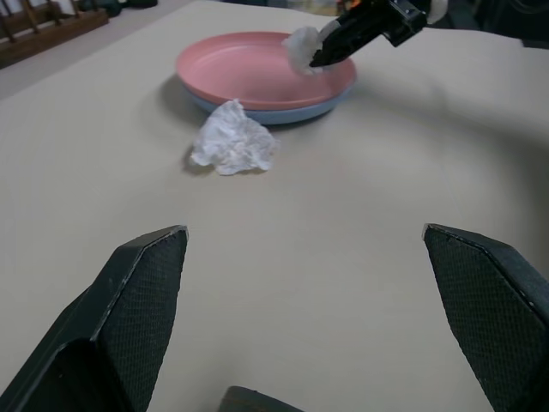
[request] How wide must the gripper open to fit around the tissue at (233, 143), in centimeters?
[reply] 6.3 cm
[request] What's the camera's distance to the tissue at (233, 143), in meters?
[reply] 0.284 m
